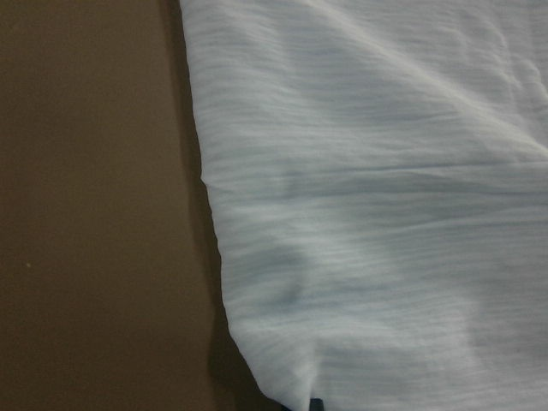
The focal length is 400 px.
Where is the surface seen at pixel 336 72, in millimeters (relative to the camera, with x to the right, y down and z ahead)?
(30, -66, 192)

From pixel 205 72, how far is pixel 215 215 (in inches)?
2.52

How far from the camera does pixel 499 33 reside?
0.222 meters

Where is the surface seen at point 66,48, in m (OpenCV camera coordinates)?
(-0.092, -0.070, 0.175)

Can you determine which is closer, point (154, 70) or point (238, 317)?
point (238, 317)

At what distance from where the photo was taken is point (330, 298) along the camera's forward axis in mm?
163

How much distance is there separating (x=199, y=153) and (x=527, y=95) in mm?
180

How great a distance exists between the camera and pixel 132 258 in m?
0.162

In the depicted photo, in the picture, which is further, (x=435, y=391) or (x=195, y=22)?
(x=195, y=22)

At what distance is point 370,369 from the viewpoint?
156 millimetres

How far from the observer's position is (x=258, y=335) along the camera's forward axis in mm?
154

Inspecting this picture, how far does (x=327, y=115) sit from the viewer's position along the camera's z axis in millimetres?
185

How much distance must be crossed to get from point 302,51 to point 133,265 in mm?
124

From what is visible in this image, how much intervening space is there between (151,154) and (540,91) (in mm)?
210

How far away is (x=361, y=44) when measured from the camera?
20.0cm

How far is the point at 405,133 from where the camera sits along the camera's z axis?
19.0 cm

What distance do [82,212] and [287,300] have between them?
0.296ft

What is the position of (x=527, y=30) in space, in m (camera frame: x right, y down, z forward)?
(0.144, -0.101, 0.226)

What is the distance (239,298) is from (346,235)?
0.053 meters

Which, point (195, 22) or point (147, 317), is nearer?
point (147, 317)

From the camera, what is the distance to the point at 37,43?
0.567ft
